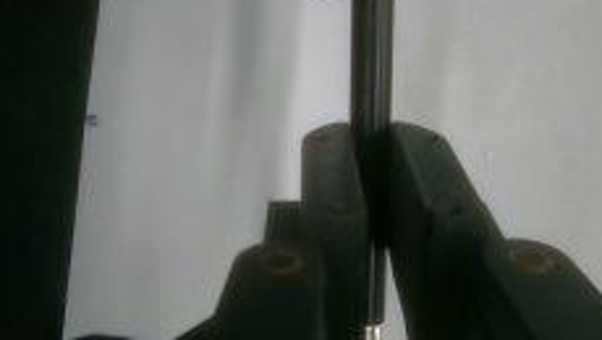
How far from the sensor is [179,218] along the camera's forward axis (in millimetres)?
162

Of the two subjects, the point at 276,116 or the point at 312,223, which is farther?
the point at 276,116

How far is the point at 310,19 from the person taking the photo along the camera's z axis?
0.518 ft

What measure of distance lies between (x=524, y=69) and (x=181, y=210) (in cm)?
10.9

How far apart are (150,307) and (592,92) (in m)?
0.147

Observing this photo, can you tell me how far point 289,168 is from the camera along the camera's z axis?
0.164 metres

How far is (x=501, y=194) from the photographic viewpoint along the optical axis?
0.569 ft

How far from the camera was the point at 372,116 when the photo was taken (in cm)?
9.0

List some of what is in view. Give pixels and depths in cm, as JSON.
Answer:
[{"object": "slim black stick", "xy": [370, 53], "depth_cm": 8.7}]

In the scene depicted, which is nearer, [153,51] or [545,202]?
[153,51]

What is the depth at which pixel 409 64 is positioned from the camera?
164 mm

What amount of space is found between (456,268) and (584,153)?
126 mm

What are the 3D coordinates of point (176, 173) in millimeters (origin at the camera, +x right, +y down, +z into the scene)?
(-35, 1, 160)

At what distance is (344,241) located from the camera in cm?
7.2

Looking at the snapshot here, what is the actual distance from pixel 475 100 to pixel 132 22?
10.1 centimetres

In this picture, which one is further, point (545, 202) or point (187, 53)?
point (545, 202)

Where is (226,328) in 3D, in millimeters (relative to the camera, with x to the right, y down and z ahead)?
(-7, 16, 58)

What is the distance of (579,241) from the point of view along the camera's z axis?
0.179m
